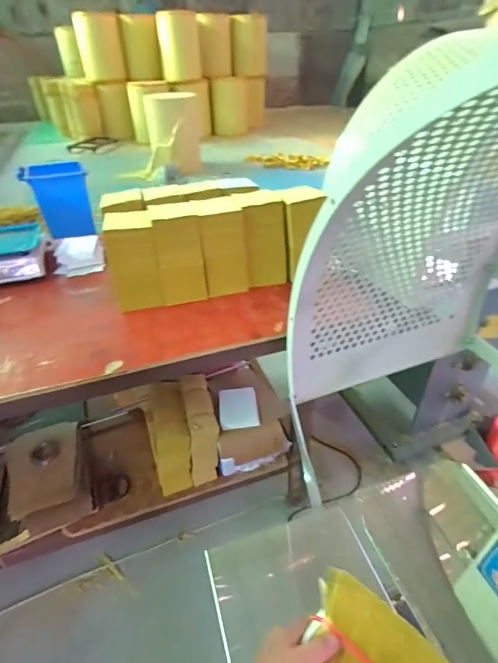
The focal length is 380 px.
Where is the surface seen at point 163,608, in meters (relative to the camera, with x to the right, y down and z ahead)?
(-0.283, 0.915, 1.247)

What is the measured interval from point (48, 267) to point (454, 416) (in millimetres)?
1515

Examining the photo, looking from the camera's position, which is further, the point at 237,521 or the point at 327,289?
the point at 237,521

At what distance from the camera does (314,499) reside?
29.03 inches

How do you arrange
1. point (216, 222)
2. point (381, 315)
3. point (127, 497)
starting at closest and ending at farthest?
1. point (381, 315)
2. point (216, 222)
3. point (127, 497)

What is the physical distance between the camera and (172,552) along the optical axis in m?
1.326

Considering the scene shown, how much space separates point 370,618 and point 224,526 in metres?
1.003

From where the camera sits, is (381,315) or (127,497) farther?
(127,497)

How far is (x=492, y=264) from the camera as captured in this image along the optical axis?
30.51 inches

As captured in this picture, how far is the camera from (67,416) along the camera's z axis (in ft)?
4.471

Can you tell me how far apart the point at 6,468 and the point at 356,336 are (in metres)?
1.113

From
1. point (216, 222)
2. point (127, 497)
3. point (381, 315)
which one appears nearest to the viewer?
point (381, 315)

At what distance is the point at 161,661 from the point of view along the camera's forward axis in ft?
3.826

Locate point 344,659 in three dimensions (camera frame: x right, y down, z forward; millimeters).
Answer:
(107, 369, 425)

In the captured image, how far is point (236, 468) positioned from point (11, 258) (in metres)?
0.939

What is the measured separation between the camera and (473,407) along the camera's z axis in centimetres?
163.6

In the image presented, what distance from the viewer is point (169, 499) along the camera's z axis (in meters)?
1.120

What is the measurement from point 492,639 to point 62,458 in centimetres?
111.6

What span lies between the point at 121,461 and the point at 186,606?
0.530 metres

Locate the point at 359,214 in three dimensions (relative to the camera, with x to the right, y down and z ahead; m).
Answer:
(0.154, -0.162, 0.524)

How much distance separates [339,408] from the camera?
1665 millimetres

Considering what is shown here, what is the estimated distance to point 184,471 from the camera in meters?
1.110

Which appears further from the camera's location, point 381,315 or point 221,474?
point 221,474
